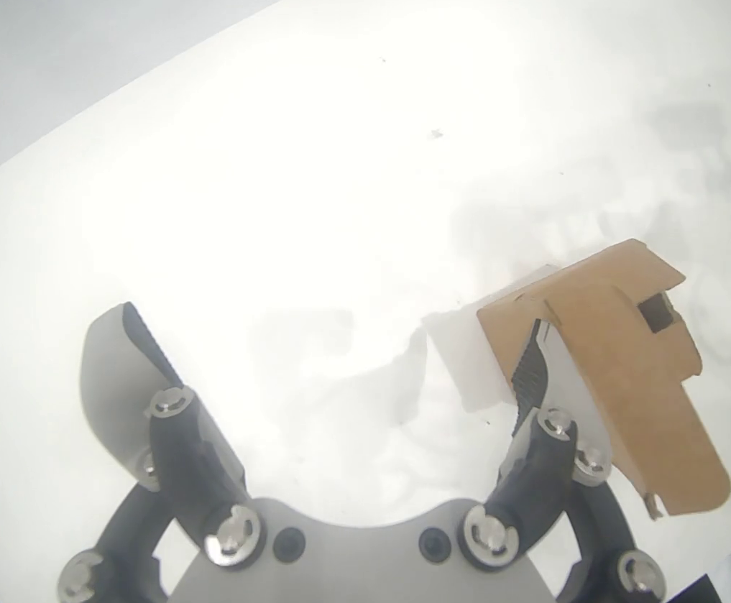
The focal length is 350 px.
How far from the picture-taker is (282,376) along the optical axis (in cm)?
26.9

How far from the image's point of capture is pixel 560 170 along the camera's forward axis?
277 millimetres

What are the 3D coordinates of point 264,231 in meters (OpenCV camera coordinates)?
(-0.083, -0.058, 0.284)

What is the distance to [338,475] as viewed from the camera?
10.16 inches

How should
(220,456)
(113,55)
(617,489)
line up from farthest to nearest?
(113,55) > (617,489) > (220,456)

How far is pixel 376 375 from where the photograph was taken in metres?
0.266

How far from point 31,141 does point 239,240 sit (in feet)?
0.829

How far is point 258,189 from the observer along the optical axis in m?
0.287

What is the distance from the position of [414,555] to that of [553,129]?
0.328m

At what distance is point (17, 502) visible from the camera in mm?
267

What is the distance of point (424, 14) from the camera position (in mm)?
296

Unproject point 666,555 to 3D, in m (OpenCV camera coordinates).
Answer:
(0.235, 0.199, 0.242)

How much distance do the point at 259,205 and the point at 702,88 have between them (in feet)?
1.328

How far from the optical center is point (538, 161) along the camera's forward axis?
279 millimetres

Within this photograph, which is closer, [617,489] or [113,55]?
[617,489]

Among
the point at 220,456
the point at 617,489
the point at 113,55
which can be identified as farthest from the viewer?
the point at 113,55

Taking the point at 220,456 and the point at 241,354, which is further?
the point at 241,354

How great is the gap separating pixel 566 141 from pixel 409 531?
32.2 cm

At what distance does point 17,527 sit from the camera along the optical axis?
26.5cm

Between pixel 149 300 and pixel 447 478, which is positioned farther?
pixel 149 300

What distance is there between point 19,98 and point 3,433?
338mm

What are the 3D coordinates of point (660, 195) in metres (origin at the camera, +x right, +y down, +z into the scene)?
(0.243, -0.087, 0.271)

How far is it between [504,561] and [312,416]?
0.225 m
